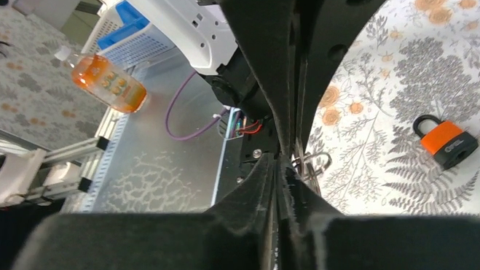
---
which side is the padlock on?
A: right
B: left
A
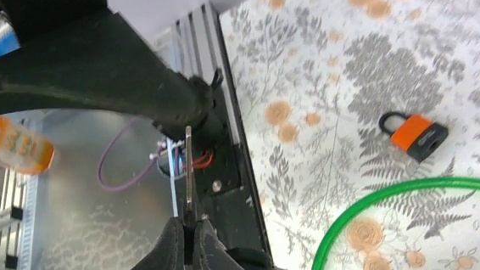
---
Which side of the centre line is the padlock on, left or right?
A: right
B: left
A
